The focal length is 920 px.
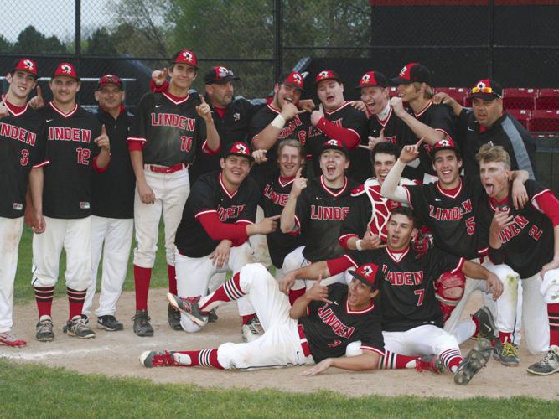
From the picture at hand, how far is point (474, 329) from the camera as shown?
23.0ft

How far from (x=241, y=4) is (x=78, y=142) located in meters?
9.20

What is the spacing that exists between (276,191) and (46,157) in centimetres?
182

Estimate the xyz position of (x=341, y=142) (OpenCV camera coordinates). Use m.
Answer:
(0.47, -0.51, 6.94)

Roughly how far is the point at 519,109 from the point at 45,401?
1191cm

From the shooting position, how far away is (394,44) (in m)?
15.6

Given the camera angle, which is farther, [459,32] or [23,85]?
[459,32]

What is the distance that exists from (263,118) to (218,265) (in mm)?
1411

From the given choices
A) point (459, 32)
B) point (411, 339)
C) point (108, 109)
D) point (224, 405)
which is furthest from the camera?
point (459, 32)

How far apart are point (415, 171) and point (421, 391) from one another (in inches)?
91.0

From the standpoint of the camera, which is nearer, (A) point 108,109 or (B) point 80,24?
(A) point 108,109

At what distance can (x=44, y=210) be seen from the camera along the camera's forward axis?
22.7 ft

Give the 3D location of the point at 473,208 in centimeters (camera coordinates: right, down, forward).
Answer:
(140, -1, 664)

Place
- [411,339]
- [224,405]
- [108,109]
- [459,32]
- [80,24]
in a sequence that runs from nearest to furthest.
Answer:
[224,405]
[411,339]
[108,109]
[80,24]
[459,32]

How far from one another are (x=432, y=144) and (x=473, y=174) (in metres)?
0.53

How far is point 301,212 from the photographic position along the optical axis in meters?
6.92

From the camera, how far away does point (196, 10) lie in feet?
56.0

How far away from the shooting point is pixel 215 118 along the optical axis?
7.87 metres

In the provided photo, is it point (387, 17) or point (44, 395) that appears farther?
point (387, 17)

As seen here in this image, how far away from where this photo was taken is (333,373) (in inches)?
239

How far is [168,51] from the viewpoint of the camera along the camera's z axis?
18077 mm

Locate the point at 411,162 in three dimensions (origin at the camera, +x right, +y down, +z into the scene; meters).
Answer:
(1.05, -0.37, 7.38)

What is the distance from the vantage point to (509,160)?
6638mm
